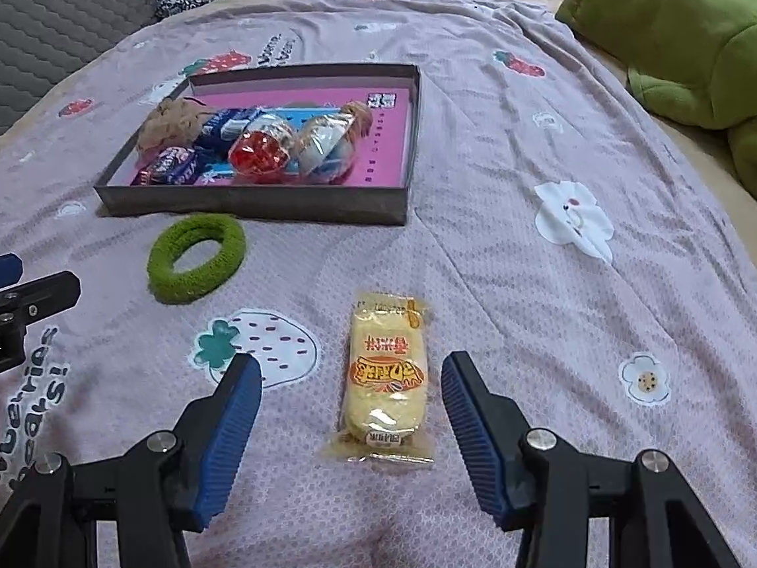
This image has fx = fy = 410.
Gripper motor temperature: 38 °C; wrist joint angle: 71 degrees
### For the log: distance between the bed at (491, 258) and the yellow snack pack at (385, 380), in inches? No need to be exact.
It's about 5 in.

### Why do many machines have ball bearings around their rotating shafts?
Ball bearings reduce friction so the shafts can turn smoothly with less wear.

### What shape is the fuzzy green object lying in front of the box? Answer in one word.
Ring

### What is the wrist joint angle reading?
71 degrees

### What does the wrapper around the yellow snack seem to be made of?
Clear plastic

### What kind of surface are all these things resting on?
A bed with a patterned cover

